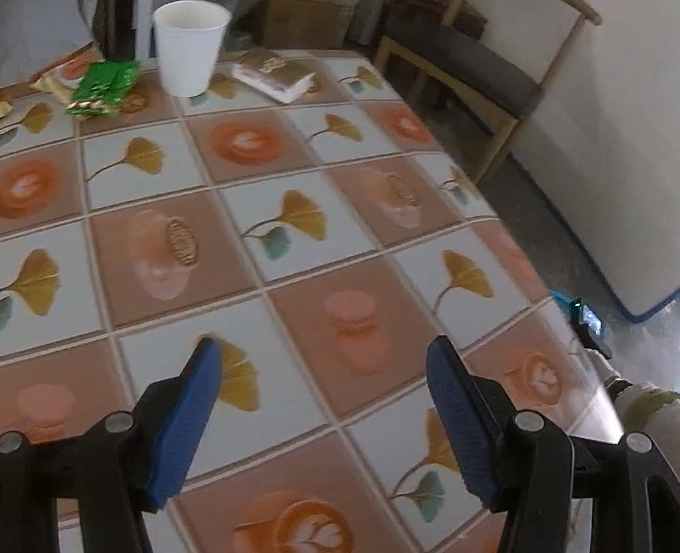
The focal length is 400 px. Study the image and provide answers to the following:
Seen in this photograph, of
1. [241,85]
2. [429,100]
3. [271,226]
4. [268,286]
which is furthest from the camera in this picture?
[429,100]

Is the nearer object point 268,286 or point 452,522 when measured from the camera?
point 452,522

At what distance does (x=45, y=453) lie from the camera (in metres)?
0.065

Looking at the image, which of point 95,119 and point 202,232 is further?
point 95,119

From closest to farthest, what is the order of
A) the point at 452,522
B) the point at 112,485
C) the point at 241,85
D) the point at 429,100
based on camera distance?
the point at 112,485, the point at 452,522, the point at 241,85, the point at 429,100

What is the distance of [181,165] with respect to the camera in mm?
298

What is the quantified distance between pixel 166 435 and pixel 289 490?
0.138m

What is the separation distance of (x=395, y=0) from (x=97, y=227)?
141.6cm

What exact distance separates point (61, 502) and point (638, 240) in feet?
4.833

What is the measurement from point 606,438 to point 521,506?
0.945 feet

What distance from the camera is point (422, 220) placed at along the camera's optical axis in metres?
0.339

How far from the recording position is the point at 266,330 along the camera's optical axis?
239 millimetres

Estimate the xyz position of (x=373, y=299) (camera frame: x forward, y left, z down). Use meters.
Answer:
(0.276, -0.023, 0.016)

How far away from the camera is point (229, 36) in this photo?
100.0cm

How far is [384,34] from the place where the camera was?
83.9 centimetres

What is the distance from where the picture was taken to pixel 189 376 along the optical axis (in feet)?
0.312

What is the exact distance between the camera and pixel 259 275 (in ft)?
0.855

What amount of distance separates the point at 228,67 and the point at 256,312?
321 mm

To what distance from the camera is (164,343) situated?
0.214m

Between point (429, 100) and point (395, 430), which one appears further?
point (429, 100)

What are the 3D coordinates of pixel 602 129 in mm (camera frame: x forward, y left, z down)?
(1076, -899, -477)

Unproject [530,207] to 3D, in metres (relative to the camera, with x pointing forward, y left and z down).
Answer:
(1.306, -0.683, -0.236)

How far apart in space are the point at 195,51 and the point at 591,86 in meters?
1.332
